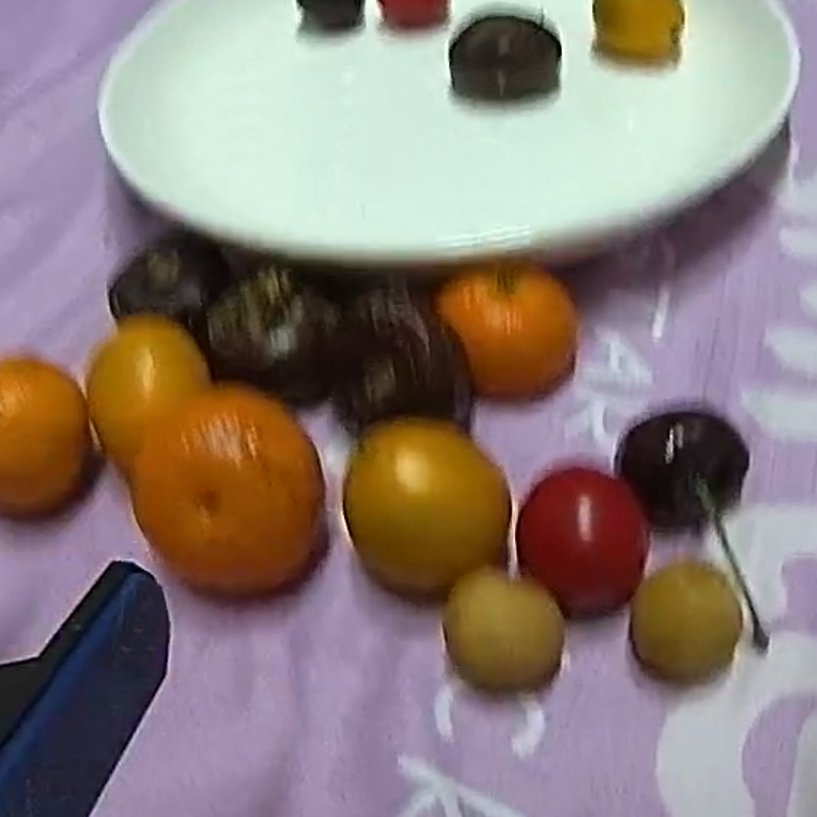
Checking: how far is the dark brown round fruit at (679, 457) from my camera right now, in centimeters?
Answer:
That's 19.8 centimeters.
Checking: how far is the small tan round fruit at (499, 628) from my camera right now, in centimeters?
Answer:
That's 17.3 centimeters.
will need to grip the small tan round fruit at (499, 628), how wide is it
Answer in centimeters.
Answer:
About 2.4 centimeters.
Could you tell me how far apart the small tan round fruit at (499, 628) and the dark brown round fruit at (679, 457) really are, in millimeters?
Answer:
Roughly 56 millimeters.
